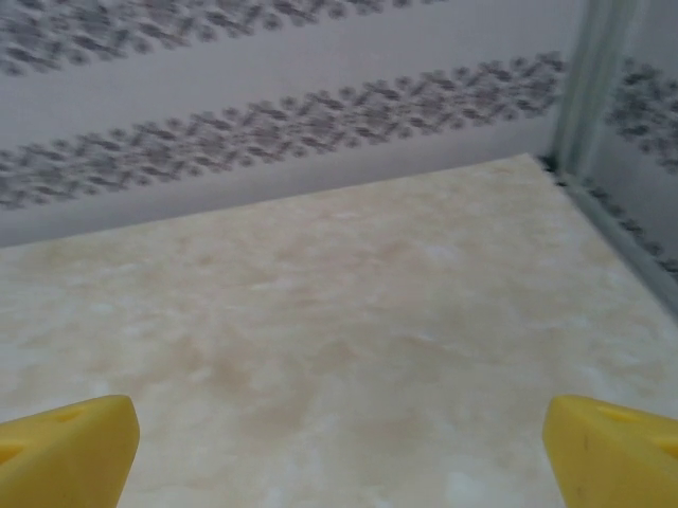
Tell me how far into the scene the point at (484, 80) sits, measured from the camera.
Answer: 43.4 centimetres
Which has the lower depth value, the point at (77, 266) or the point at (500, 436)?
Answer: The point at (500, 436)
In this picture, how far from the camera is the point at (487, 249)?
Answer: 38.2 centimetres
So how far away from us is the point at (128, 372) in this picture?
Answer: 32.8 centimetres
